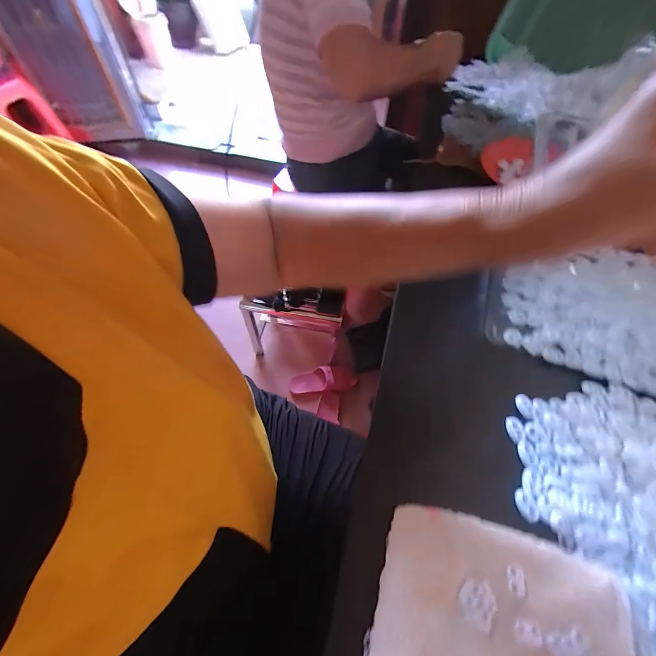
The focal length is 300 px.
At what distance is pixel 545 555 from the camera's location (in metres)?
0.239

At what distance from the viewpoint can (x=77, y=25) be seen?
122.7 cm

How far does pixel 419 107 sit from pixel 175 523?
1307 mm

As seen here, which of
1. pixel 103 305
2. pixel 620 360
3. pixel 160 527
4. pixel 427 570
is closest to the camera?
pixel 103 305

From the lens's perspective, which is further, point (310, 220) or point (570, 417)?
point (570, 417)

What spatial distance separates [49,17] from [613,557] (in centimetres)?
211.0

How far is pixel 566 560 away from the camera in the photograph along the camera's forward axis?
236 mm

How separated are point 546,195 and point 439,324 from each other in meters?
0.347

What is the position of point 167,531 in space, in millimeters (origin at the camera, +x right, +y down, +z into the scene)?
(-105, 133, 198)

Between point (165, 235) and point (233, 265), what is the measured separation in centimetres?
8.6

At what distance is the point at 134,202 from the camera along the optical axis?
0.188 metres

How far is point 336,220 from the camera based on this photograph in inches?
9.95

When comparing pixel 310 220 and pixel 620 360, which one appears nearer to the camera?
pixel 310 220

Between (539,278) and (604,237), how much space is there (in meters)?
0.269

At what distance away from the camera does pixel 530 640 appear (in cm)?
21.0

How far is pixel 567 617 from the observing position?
0.707 ft

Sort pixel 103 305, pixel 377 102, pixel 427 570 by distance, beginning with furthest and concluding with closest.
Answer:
1. pixel 377 102
2. pixel 427 570
3. pixel 103 305

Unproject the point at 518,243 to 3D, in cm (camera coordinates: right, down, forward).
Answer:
(11.4, -5.1, 18.3)

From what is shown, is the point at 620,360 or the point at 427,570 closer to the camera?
the point at 427,570

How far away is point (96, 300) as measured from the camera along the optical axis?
16.9cm

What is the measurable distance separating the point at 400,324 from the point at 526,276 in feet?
0.623

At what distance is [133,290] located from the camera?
186 mm

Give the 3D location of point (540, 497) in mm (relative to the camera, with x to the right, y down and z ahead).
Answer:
(187, 149, 269)
